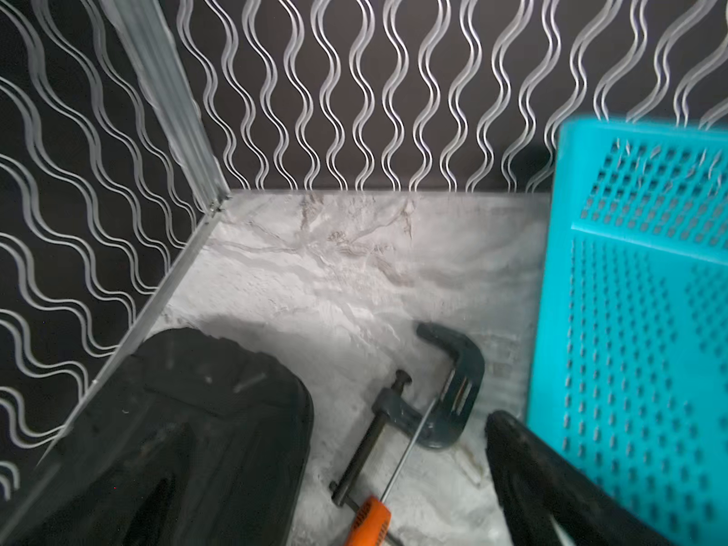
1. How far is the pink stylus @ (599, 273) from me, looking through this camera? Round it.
Not in frame.
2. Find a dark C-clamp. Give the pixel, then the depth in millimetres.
(447, 391), 238 millimeters
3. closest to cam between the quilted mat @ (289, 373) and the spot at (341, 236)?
Not in this picture.
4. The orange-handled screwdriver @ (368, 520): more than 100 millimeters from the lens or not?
Yes.
